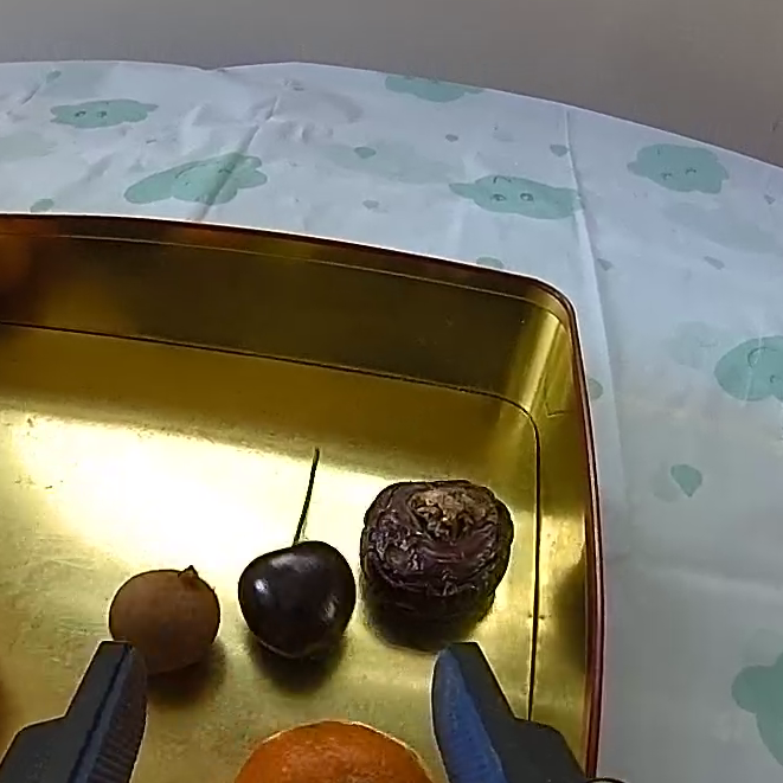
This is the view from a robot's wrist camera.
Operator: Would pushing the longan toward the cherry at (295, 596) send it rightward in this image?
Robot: yes
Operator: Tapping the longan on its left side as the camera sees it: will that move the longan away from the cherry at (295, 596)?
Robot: no
